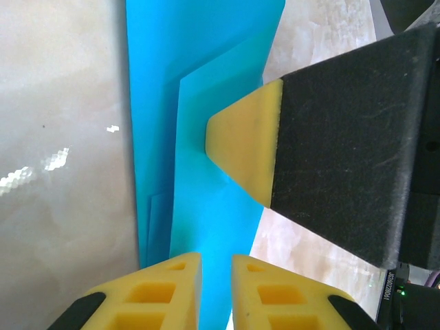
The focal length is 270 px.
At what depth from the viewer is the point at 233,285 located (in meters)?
0.084

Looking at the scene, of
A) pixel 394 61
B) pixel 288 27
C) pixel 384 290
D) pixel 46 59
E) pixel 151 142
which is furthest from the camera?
pixel 384 290

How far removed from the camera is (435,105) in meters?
0.050

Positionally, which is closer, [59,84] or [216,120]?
[59,84]

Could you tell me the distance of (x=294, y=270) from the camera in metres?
0.177

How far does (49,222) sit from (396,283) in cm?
38.0

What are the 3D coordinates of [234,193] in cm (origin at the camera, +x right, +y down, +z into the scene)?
(0.9, 1.2, 12.8)

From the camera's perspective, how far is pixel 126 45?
9.7 cm

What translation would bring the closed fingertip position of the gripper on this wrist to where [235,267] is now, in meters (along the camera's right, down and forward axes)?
(0.005, -0.005, -0.014)

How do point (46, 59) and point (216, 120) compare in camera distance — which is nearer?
point (46, 59)

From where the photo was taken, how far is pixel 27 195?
73mm

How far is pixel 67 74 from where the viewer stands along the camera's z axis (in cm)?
8.2

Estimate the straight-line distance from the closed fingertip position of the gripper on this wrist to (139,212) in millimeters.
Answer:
33

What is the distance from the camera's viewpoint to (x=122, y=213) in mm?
93

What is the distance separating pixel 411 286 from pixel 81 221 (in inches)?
14.53

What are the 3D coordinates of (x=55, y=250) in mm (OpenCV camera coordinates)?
(-46, 24, 77)

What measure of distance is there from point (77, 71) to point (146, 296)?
0.070 m

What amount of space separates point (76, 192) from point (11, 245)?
0.82 inches

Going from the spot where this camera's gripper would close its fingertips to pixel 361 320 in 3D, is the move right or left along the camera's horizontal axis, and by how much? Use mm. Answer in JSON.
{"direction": "right", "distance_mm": 29}

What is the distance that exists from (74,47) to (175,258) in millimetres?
73

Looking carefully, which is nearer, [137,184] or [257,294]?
[257,294]

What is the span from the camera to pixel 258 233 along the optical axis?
5.93 inches

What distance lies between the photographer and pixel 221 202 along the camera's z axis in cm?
12.2

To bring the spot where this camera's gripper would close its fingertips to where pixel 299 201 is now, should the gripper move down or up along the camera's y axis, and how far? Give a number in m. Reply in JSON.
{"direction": "up", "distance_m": 0.027}

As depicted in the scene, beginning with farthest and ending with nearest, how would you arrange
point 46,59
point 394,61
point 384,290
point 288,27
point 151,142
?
point 384,290 > point 288,27 > point 151,142 > point 46,59 > point 394,61

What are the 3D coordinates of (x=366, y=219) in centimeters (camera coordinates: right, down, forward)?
(3.0, 1.0, 5.3)

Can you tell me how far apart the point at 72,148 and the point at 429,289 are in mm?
381
